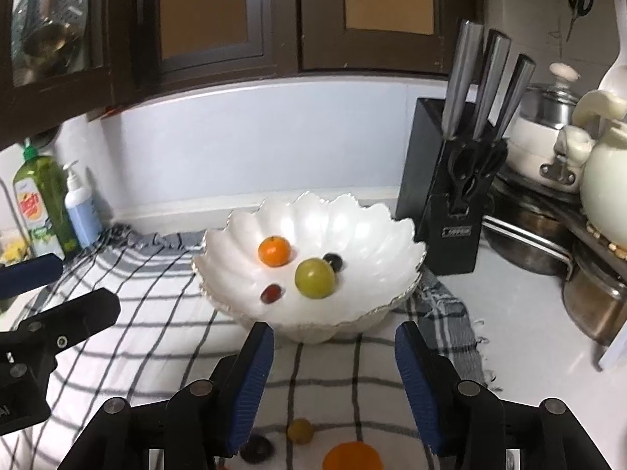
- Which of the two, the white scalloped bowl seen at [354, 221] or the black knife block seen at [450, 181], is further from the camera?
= white scalloped bowl
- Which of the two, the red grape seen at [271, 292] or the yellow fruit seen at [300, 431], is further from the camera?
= red grape
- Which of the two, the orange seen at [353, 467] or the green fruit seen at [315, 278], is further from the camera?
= green fruit
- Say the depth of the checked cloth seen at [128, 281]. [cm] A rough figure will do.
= 41
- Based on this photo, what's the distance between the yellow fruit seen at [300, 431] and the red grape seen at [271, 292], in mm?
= 179
